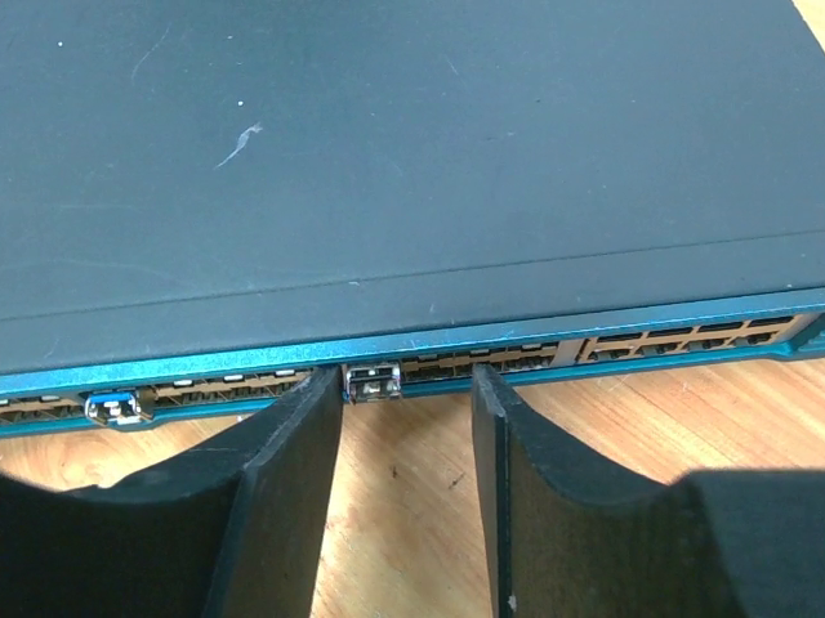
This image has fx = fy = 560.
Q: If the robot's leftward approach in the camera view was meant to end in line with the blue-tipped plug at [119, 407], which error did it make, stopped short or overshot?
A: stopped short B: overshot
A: A
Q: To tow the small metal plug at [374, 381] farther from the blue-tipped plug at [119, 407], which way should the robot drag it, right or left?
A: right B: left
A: A
